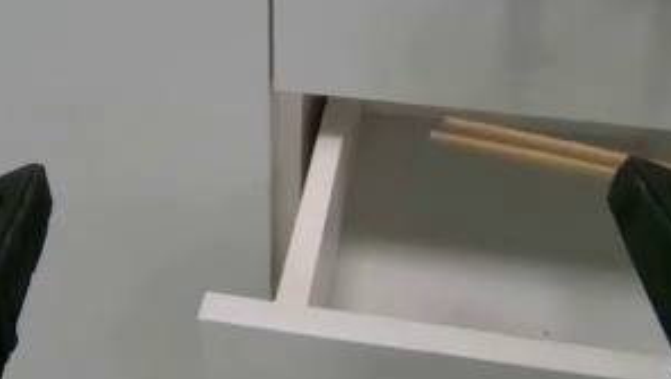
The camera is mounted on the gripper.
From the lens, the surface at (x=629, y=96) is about 462 mm away.
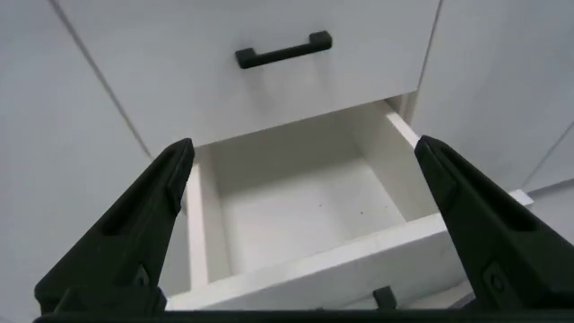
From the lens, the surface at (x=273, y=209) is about 503 mm away.
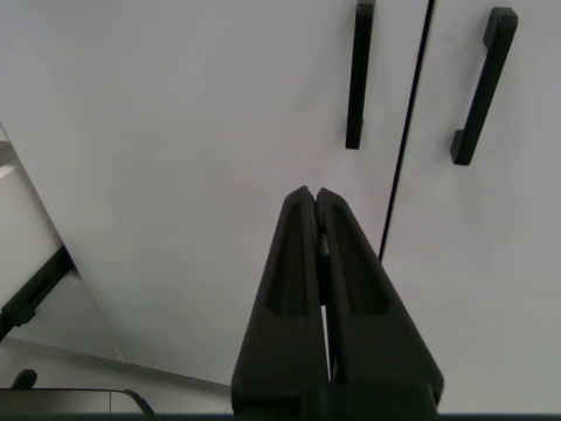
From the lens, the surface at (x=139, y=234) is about 437 mm away.
